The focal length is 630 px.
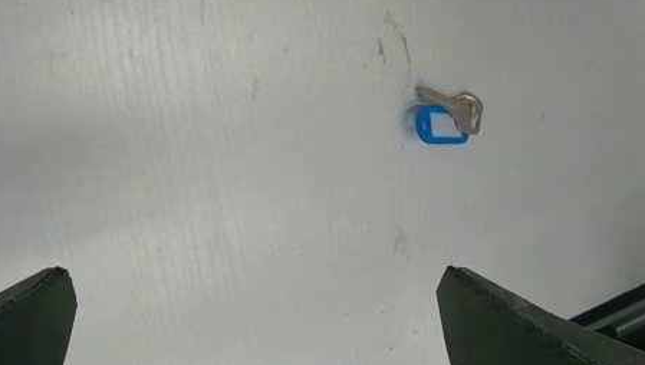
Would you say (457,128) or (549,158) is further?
(549,158)

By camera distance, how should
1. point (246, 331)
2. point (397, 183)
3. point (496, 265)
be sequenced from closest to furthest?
point (246, 331)
point (397, 183)
point (496, 265)

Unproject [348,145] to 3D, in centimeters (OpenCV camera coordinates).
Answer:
(1.4, -2.0, 35.5)

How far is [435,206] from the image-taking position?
399mm

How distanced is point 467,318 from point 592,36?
0.36 m

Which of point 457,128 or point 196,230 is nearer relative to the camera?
point 196,230

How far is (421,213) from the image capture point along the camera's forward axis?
1.295 feet

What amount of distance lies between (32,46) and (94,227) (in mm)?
88

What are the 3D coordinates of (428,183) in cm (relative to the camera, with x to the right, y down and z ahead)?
(6.4, 0.1, 39.2)

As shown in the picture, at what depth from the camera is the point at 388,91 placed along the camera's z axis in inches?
14.21

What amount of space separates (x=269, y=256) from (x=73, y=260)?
0.347 feet

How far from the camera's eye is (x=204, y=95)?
305 mm

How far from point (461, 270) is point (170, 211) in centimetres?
19.4

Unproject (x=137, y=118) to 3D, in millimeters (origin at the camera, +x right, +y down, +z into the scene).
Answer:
(-88, -30, 290)

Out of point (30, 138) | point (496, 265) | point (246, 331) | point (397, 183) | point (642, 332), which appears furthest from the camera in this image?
point (642, 332)

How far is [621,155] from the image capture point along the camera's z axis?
48.1 cm

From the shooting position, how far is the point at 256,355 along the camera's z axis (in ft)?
1.17

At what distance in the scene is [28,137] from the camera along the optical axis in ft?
0.88

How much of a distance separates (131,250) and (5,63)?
0.10 meters

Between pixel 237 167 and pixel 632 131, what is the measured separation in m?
0.32

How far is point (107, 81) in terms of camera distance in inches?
11.01

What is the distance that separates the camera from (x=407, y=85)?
1.201 feet

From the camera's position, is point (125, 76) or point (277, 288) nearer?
point (125, 76)
